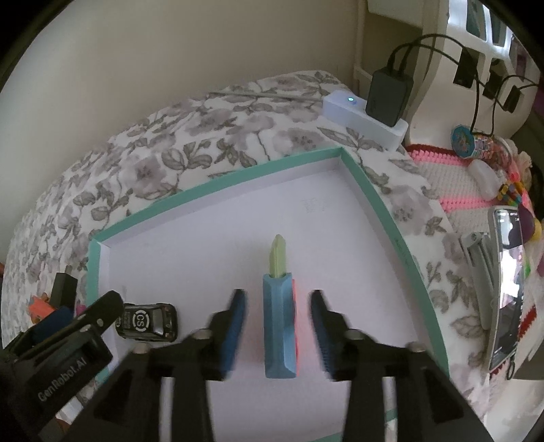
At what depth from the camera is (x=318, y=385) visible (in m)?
0.117

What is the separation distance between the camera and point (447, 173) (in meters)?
0.215

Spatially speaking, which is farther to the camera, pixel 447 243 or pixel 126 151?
pixel 126 151

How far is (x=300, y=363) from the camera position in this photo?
12.9 centimetres

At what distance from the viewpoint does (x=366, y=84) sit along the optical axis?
36.4 cm

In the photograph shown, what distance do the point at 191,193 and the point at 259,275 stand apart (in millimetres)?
99

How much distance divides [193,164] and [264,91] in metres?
0.196

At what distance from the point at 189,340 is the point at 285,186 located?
0.166m

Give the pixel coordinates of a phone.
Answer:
(507, 283)

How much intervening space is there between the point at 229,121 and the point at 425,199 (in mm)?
278

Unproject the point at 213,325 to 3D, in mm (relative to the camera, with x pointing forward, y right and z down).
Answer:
(83, -26, 46)

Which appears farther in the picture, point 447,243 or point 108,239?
point 108,239

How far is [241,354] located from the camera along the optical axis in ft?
0.446

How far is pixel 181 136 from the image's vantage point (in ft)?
0.924

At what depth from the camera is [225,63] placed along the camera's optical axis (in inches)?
13.24

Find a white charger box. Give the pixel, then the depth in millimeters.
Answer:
[364,119], 224 millimeters

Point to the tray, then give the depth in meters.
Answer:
(381,211), 0.160 meters

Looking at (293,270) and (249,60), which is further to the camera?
(249,60)

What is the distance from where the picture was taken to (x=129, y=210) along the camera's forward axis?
0.735 ft

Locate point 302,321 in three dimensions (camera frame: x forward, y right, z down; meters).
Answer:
(0.145, 0.023, 0.076)
